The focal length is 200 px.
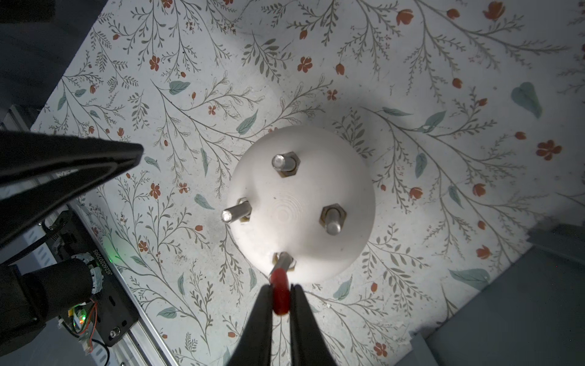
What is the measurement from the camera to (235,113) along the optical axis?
0.823 ft

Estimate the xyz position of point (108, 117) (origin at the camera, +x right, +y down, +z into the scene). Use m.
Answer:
(-0.258, -0.084, 0.301)

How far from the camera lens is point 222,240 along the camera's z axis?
0.259 meters

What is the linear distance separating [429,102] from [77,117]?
47.7 centimetres

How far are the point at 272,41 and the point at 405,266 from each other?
0.888 feet

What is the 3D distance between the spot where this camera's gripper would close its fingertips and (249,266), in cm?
16.8

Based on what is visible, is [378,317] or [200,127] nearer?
[378,317]

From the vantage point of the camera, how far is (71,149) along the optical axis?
2.75 inches

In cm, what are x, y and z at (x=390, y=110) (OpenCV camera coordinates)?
(10.9, -6.6, 20.9)

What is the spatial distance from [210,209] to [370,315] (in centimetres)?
21.6

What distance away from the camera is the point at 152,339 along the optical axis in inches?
11.39

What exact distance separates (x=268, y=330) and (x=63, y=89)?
1.516 ft

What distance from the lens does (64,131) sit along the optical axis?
323 millimetres

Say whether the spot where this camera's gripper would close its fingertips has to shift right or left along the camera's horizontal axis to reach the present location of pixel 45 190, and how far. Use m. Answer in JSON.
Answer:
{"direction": "left", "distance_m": 0.090}

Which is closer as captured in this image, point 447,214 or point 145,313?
point 447,214

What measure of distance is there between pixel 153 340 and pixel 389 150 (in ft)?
1.268

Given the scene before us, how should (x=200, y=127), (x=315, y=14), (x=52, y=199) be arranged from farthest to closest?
(x=200, y=127)
(x=315, y=14)
(x=52, y=199)

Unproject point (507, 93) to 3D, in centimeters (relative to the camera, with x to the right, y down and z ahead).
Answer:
(20.3, -7.2, 18.5)

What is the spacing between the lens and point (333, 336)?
0.064m

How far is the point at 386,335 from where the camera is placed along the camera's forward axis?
215 millimetres

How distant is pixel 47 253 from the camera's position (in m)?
0.323

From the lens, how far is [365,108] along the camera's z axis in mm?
215

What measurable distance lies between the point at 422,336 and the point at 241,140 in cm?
27.4

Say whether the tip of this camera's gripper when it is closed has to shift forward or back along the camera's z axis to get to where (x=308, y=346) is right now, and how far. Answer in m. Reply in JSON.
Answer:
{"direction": "back", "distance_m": 0.036}

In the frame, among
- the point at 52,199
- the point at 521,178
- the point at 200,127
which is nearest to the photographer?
the point at 52,199

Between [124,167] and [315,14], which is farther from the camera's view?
[315,14]

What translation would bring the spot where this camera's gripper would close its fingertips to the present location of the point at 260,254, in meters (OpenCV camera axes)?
(-0.016, -0.005, 0.039)
